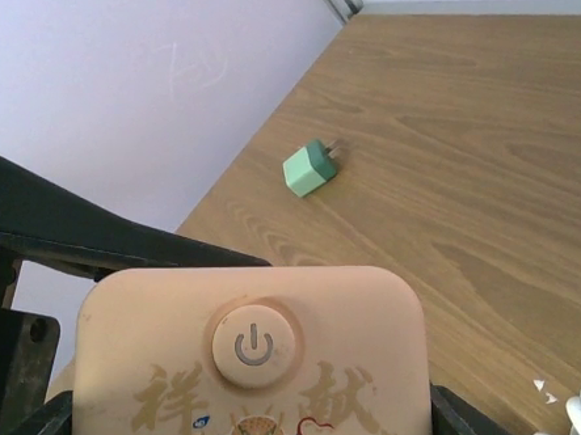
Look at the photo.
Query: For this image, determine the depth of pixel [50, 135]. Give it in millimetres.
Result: Roughly 590 mm.
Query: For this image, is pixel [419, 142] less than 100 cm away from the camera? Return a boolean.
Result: True
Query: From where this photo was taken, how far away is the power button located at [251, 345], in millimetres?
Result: Roughly 77 mm.
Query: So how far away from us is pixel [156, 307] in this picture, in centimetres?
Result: Roughly 7.8 cm.
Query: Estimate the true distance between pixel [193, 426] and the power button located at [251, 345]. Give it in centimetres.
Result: Roughly 1.5 cm.
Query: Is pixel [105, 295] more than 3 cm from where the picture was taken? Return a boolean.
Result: True
